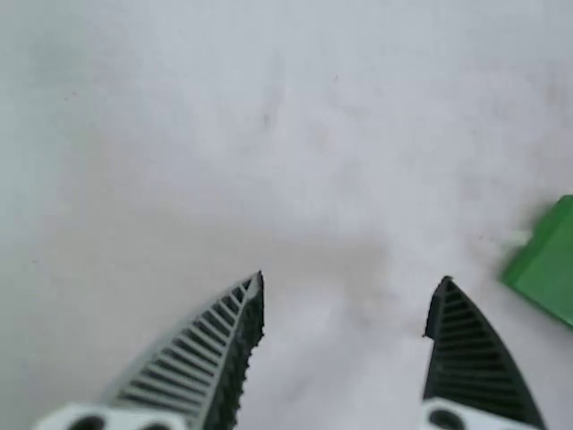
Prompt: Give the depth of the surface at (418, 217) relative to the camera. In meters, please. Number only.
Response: 0.138

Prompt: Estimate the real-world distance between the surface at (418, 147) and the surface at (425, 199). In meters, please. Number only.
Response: 0.018

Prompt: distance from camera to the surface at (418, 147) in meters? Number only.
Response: 0.137

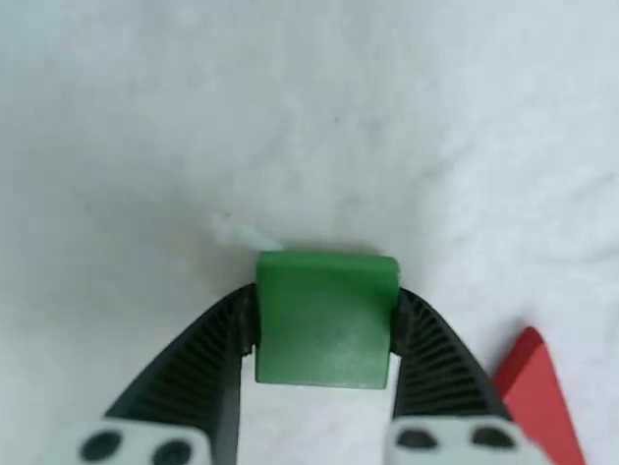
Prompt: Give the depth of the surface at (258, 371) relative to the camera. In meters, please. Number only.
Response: 0.133

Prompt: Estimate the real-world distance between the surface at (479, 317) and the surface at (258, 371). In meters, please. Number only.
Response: 0.068

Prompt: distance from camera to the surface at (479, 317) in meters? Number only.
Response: 0.130

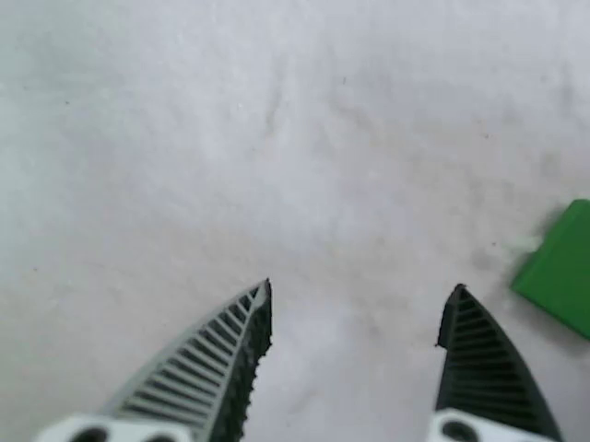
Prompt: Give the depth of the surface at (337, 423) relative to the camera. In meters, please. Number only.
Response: 0.144

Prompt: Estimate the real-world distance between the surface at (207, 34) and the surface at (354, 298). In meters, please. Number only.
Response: 0.105

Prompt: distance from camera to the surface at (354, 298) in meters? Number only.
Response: 0.142

